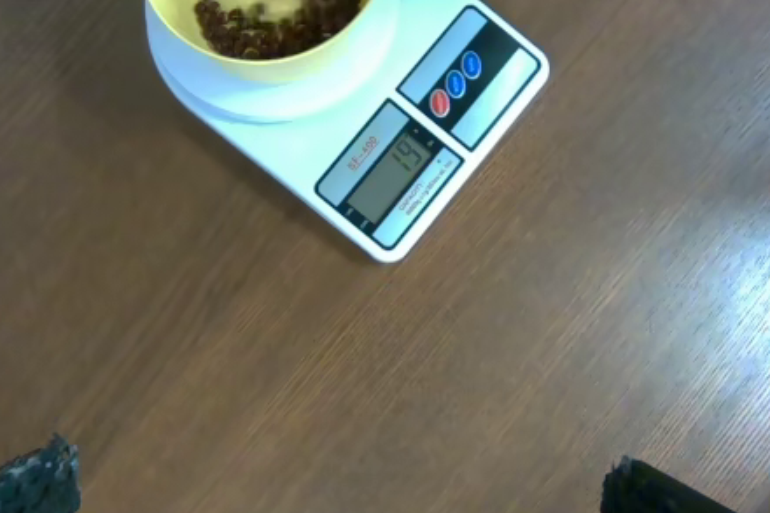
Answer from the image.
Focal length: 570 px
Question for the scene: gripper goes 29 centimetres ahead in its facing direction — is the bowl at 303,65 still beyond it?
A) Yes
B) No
B) No
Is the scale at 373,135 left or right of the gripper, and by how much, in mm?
14 millimetres right
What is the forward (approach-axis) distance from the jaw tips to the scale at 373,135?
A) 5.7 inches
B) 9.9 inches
B) 9.9 inches
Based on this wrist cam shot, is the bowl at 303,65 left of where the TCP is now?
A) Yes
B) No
A) Yes
